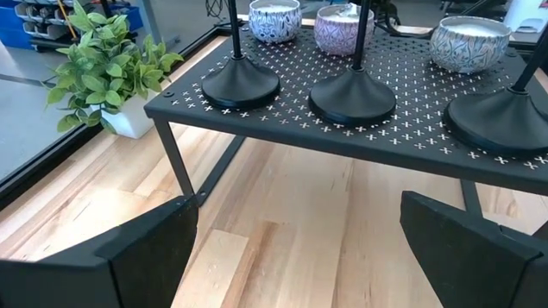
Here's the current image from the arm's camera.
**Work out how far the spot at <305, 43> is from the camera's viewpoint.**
Around 32.8 centimeters

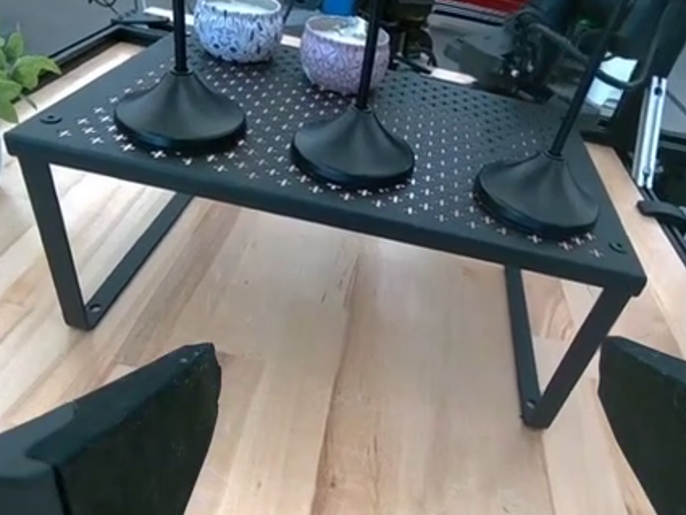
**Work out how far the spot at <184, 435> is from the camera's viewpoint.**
Around 8.9 centimeters

